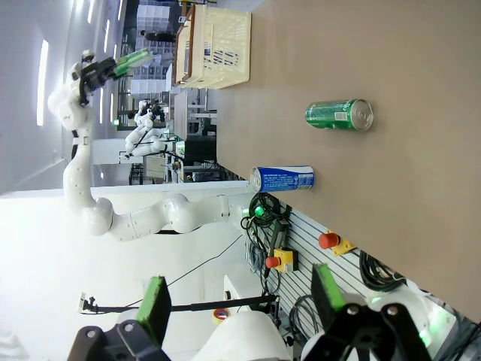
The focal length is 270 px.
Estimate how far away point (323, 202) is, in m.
0.55
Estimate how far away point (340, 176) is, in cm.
49.4
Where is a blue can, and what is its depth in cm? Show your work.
Pixel: (282, 180)
Edges: (250, 180), (314, 178)
Apparent size = sqrt((314 - 250)**2 + (180 - 178)**2) = 64 px
Actual size ~ 13.8 cm
Depth = focal length * actual size / apparent size = 270 * 13.8 / 64 = 58.2 cm
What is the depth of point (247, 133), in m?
0.91
